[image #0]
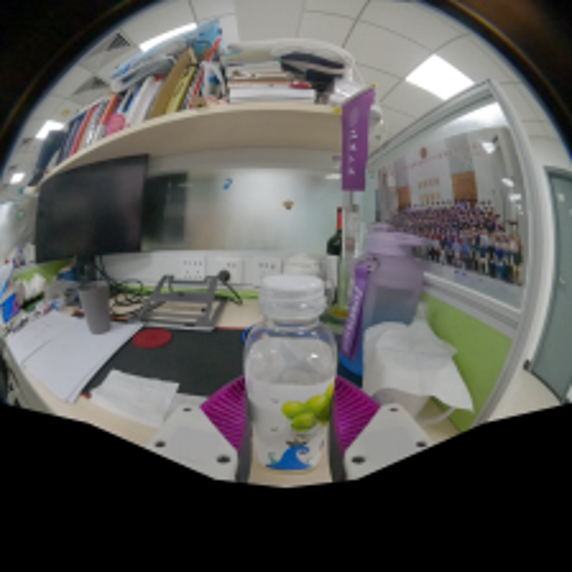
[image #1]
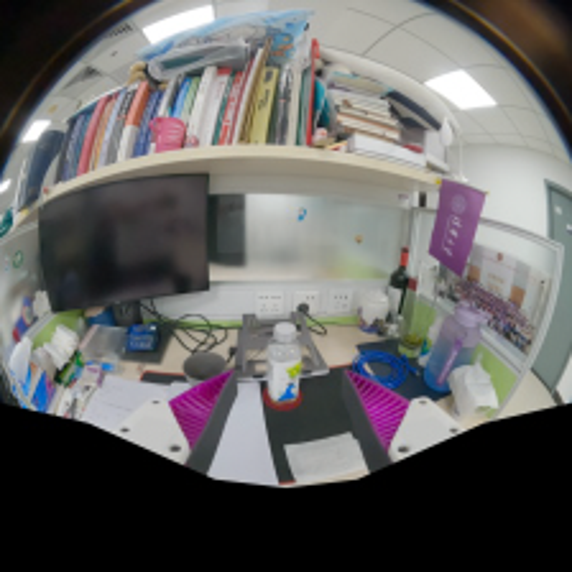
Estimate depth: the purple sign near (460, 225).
35.8 centimeters

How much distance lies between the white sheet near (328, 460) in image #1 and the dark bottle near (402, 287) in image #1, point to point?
56.2 centimeters

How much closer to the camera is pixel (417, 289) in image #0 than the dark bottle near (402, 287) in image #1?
39.7 centimeters

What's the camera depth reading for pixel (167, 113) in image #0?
37.8 centimeters

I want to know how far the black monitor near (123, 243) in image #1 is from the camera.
44.0 centimeters

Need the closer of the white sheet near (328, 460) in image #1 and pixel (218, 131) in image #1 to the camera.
The white sheet near (328, 460) in image #1

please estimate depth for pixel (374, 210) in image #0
48.2 centimeters

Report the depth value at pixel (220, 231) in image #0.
65.3 centimeters

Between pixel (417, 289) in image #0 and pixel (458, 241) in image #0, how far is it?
8.8 centimeters

